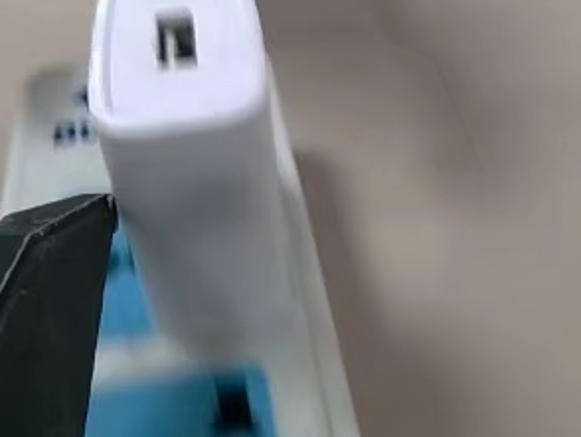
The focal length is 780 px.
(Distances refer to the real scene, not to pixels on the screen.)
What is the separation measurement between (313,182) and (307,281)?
60 mm

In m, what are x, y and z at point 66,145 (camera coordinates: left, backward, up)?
(0.048, -0.165, 0.016)

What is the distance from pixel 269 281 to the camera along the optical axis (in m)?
0.122

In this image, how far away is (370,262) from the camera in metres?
0.179

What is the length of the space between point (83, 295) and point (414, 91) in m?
0.147

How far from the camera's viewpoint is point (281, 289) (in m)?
0.126

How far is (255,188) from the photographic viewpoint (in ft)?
0.357

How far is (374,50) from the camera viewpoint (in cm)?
22.8

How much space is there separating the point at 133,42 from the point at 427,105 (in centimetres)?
11.9

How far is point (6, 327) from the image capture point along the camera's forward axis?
67 mm

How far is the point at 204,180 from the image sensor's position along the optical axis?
0.105 m

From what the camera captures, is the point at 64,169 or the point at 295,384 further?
the point at 64,169

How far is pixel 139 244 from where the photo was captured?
11.4cm

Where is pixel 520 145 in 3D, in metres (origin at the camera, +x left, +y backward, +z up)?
(-0.060, -0.201, 0.019)

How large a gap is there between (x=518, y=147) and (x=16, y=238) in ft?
0.495

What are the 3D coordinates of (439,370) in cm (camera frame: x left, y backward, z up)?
(-2.9, -15.8, -3.0)

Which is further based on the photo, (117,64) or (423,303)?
(423,303)

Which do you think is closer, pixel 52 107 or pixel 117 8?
pixel 117 8

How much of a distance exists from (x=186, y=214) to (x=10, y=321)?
0.141 feet

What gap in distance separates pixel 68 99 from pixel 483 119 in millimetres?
107

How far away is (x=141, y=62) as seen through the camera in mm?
107
